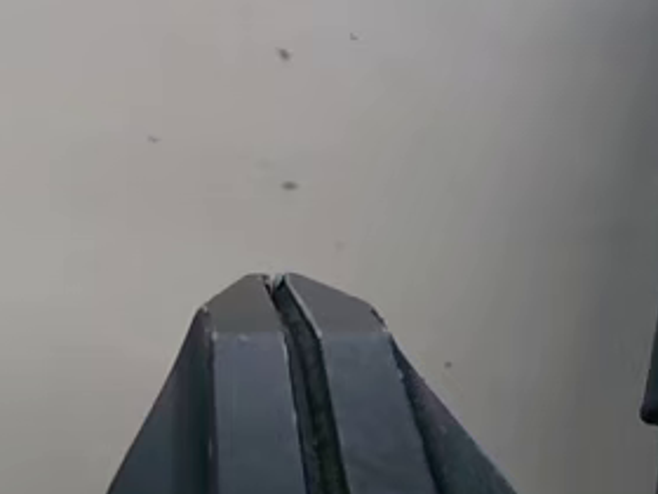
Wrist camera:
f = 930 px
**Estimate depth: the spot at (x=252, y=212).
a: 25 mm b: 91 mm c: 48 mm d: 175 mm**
d: 175 mm

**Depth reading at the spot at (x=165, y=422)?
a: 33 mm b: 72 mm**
b: 72 mm

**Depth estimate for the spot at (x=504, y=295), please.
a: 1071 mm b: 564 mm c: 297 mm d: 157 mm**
d: 157 mm

